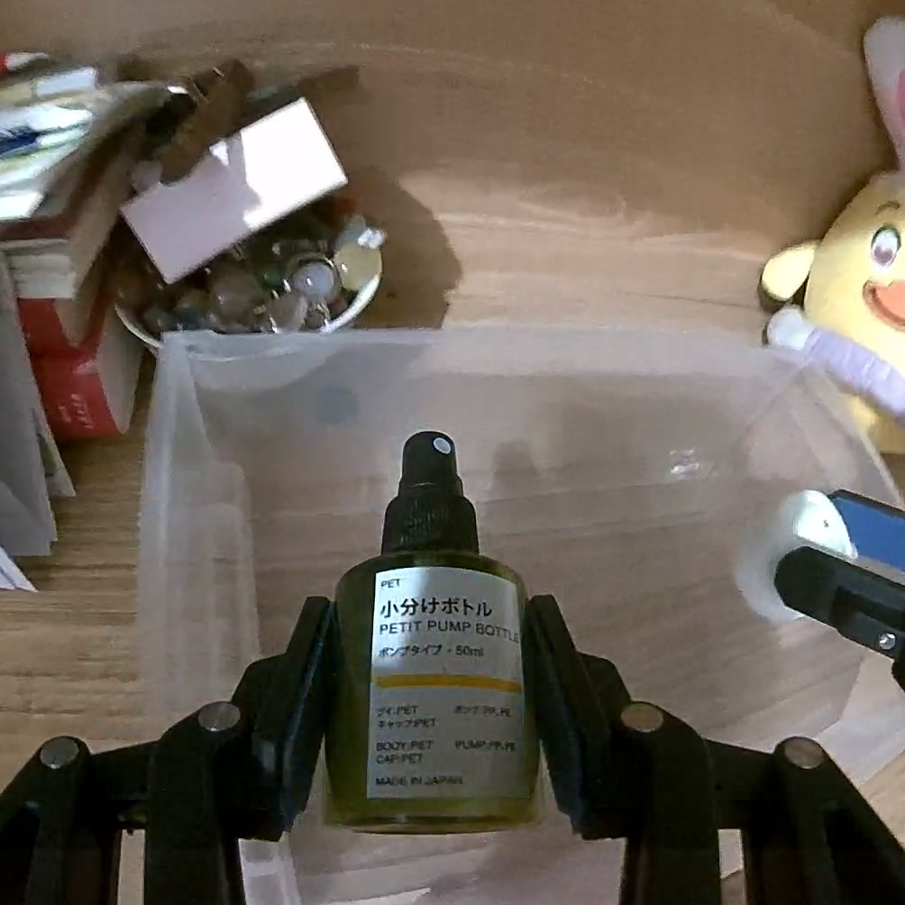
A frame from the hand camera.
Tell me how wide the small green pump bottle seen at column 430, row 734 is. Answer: 1.3 inches
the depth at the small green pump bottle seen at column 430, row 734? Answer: 3.1 inches
